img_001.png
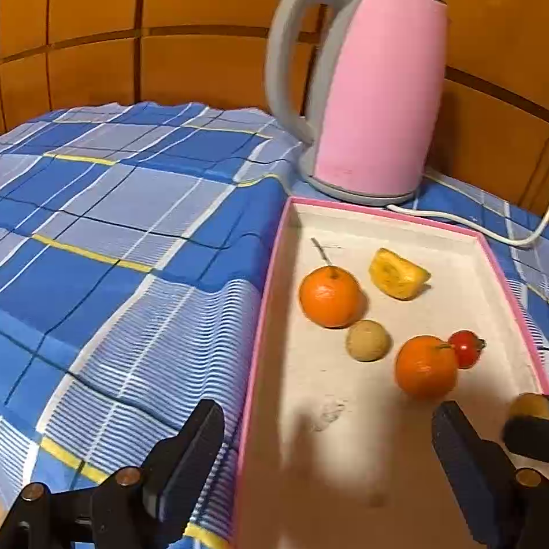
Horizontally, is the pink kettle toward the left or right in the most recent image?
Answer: right
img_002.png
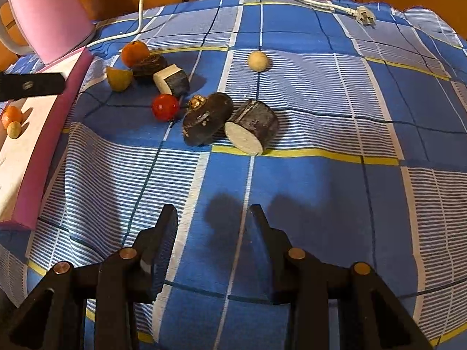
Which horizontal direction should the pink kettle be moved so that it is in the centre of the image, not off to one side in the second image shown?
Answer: right
